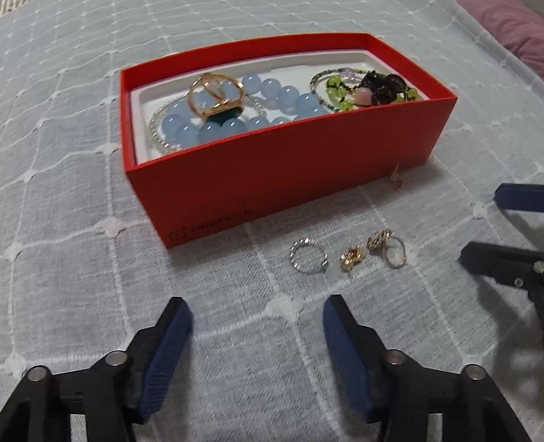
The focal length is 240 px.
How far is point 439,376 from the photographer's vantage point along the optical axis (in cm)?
6.5

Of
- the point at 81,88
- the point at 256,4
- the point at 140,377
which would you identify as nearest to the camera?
the point at 140,377

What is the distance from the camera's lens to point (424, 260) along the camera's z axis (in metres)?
0.130

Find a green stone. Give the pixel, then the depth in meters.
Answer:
(216, 97), 0.128 meters

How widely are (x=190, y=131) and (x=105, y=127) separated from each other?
10.9 cm

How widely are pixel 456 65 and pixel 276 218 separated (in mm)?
386

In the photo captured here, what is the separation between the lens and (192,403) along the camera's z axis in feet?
0.292

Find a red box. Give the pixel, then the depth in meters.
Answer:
(259, 180), 0.120 meters

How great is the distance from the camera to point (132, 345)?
0.078 m

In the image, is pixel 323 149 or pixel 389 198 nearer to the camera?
pixel 323 149

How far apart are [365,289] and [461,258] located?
0.208 ft

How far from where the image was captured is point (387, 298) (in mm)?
119

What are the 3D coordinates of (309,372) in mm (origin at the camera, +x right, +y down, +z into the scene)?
(15, 60, 100)

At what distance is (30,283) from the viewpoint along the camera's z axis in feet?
0.346

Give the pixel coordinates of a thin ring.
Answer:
[396,256]

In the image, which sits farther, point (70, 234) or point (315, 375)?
point (70, 234)

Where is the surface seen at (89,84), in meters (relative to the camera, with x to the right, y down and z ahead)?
(-0.186, -0.143, 0.221)

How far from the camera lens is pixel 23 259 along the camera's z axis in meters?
0.112

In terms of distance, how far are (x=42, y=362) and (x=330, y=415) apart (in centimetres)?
12.9

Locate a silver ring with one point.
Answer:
(307,260)

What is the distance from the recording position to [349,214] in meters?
0.144
